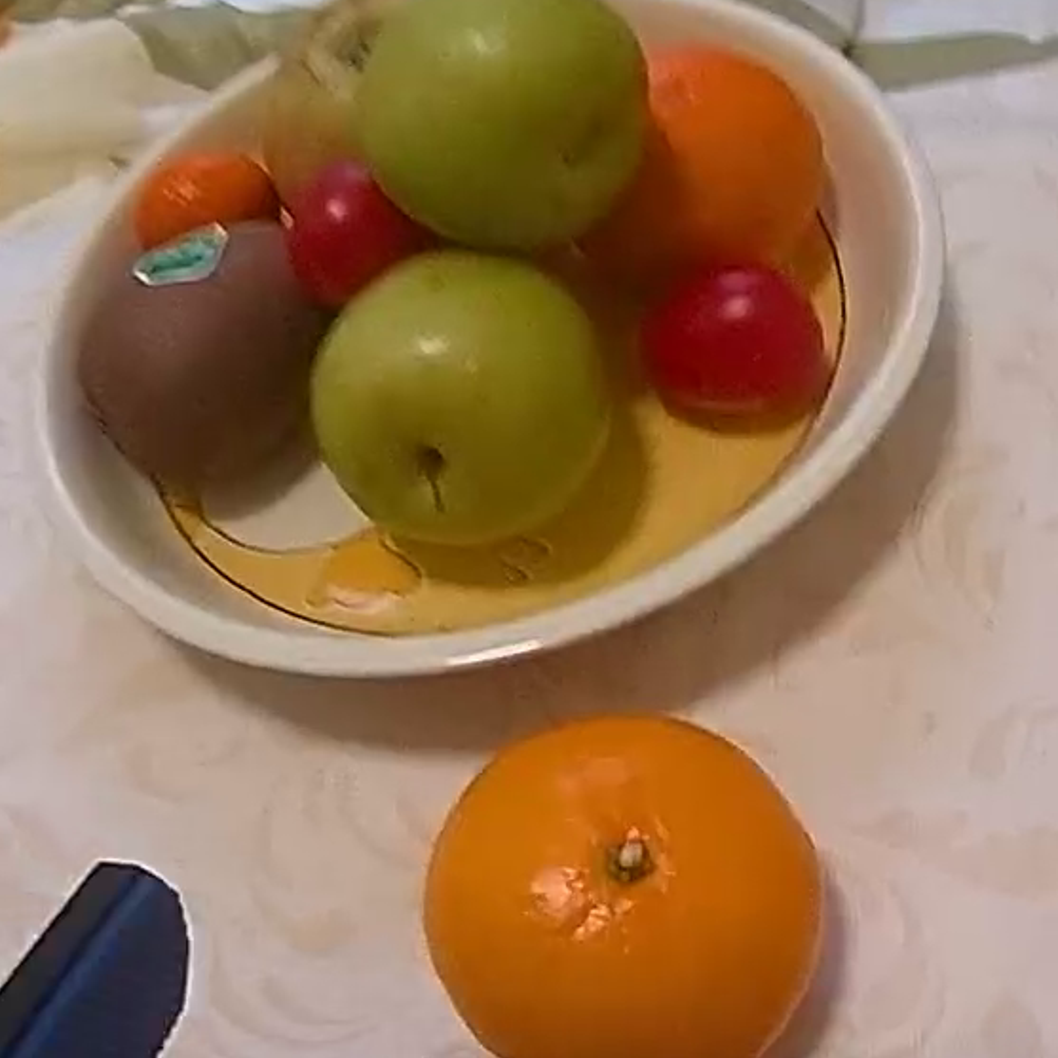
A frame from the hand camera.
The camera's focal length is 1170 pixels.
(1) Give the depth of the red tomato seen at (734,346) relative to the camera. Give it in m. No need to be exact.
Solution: Somewhere near 0.22 m.
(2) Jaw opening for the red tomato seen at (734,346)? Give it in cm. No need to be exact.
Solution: 4 cm or so.
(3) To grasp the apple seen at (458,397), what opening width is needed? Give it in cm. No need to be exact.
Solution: 5 cm or so.
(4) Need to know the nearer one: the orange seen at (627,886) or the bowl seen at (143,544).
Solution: It looks like the orange is nearer.
